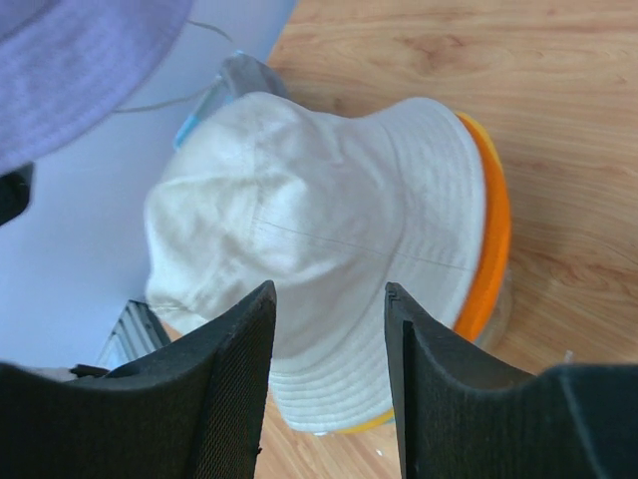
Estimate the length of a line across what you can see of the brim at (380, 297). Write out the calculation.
True size ≈ 21.8 cm
Edge pixels: (337, 430), (443, 106)
Size in pixels = √((443 - 337)² + (430 - 106)²) = 341 px
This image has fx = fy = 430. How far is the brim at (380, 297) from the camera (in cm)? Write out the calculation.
Distance from the camera = focal length × true size / size in pixels = 430 × 21.8 / 341 = 27.5 cm
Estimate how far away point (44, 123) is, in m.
0.202
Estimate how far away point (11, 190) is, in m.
0.361
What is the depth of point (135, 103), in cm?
76.0
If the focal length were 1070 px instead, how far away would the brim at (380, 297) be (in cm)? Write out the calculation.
Distance from the camera = focal length × true size / size in pixels = 1070 × 21.8 / 341 = 68.4 cm
